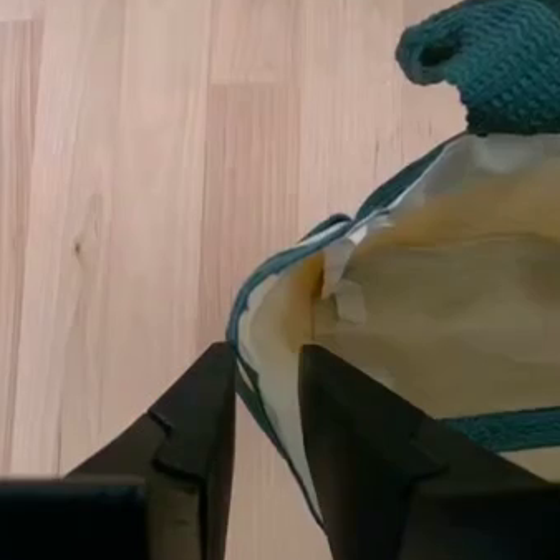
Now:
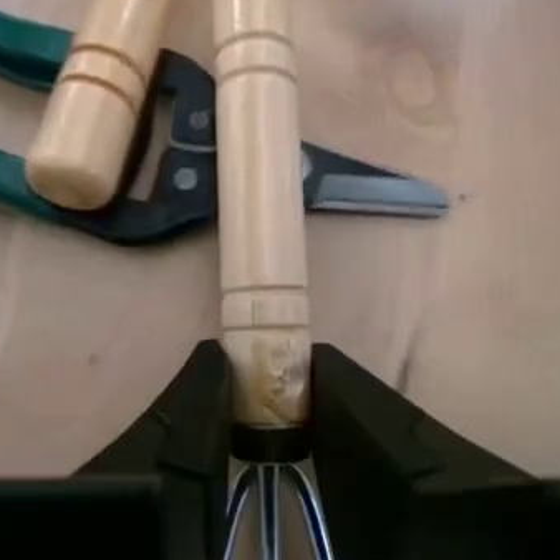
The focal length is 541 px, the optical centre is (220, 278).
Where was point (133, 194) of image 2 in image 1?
out of view
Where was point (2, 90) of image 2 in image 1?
out of view
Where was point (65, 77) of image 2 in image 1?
out of view
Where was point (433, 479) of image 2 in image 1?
on the gripper
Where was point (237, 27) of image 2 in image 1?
out of view
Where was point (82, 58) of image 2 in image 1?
out of view
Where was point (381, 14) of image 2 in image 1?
out of view
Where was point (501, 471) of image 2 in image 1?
on the gripper
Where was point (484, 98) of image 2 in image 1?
out of view
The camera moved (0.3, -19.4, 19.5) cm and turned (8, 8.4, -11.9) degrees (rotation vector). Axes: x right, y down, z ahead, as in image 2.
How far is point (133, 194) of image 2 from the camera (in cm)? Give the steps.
Match in image 1: out of view, so can't triangulate
Depth by eye ≈ 11.3 cm
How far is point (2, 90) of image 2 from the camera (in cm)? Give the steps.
Match in image 1: out of view, so can't triangulate
Depth by eye ≈ 12.5 cm
